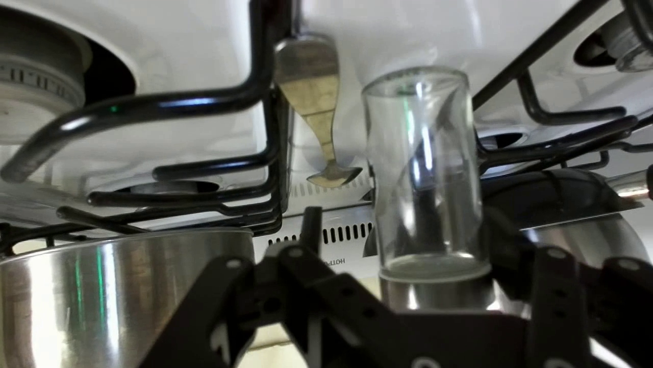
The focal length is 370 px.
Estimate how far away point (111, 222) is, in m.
0.237
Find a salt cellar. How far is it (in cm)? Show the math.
Pixel: (426, 174)
Edges: (374, 197), (480, 184)
Span in pixels = sqrt((480 - 374)^2 + (197 - 184)^2) = 107 px
Physical span: about 4.4 cm
Distance = focal length * physical span / span in pixels = 370 * 4.4 / 107 = 15.2 cm
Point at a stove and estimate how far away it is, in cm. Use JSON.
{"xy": [178, 30], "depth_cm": 13.5}
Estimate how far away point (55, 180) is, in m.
0.259
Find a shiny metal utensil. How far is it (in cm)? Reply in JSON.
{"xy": [316, 92], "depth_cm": 14.9}
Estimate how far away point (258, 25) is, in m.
0.103
